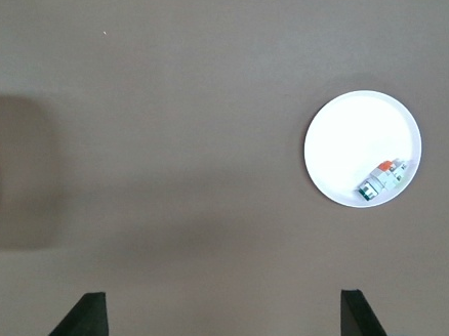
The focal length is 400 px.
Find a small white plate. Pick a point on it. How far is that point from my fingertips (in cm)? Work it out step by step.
Where the fingertips would meet: at (224, 298), depth ≈ 16.4 cm
Small white plate: at (363, 129), depth ≈ 62.8 cm
Forward = object depth − fingertip depth = 62.8 − 16.4 = 46.4 cm
Right of the fingertips ≈ 18.9 cm
Down from the fingertips ≈ -9.9 cm
Total distance = √(forward² + right² + down²) = √(46.4² + 18.9² + (-9.9)²) = 51.1 cm
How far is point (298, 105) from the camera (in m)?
0.631
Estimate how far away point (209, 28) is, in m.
0.617
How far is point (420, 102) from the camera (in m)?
0.629
